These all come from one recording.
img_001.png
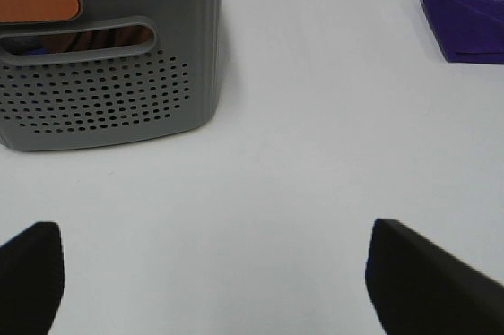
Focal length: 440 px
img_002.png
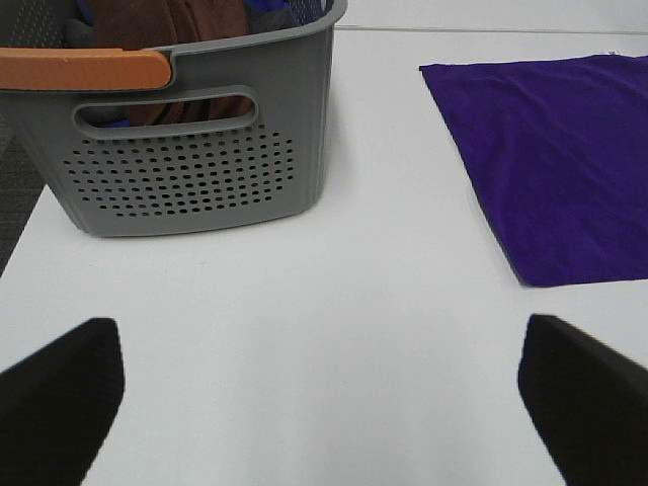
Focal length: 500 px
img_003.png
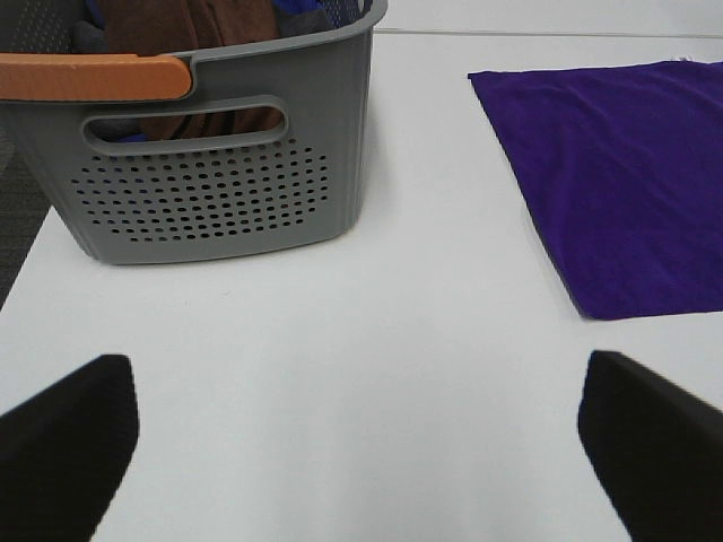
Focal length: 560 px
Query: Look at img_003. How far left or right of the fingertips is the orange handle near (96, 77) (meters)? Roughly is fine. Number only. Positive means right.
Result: -0.13
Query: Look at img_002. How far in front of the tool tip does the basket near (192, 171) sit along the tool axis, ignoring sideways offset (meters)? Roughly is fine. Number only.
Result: 0.27
